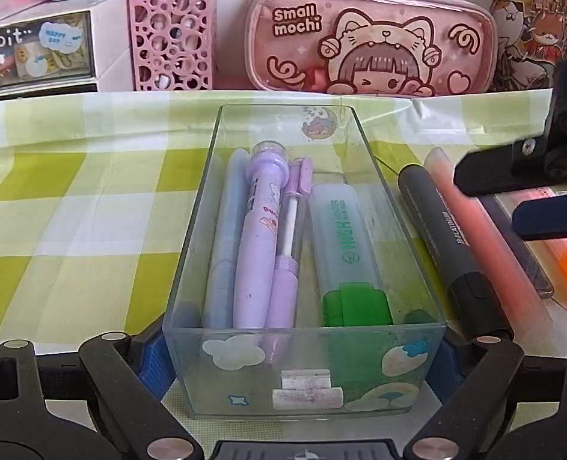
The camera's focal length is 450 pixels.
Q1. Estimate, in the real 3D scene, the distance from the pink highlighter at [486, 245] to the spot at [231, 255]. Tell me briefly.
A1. Close to 4.3 in.

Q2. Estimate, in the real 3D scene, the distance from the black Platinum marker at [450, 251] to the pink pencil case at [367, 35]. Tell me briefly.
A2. Close to 8.8 in.

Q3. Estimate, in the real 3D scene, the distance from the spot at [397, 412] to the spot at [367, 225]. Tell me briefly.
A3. Close to 3.6 in.

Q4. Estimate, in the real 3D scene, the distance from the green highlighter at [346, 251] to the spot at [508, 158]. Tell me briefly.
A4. Close to 2.9 in.

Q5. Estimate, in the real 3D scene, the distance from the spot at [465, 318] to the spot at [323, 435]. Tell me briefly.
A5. Close to 2.8 in.

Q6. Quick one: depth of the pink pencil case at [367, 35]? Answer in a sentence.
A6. I'd estimate 13.2 in.

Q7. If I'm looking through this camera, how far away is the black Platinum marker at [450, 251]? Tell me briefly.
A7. Close to 7.3 in.

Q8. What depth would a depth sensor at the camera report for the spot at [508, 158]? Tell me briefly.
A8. 5.3 in.

